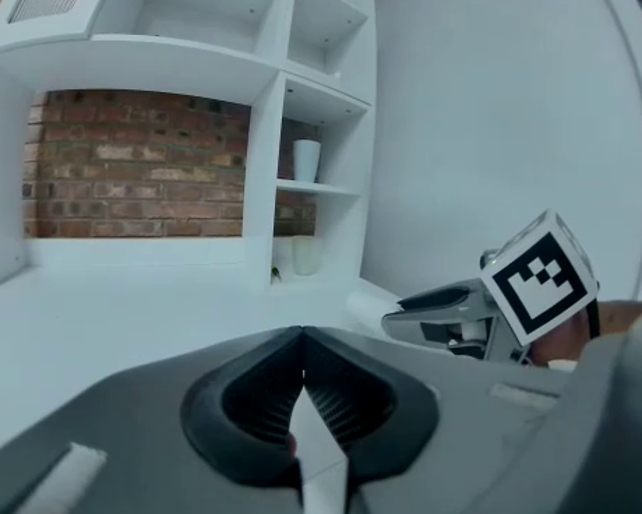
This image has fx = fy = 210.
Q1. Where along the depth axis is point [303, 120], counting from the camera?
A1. Point [303, 120] sits about 62.4 centimeters away.

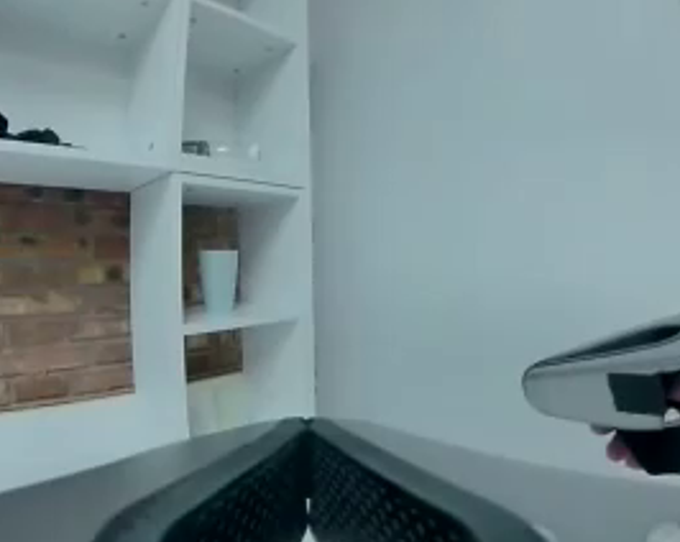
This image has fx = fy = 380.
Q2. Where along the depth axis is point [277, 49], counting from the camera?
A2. Point [277, 49] sits about 77.1 centimeters away.

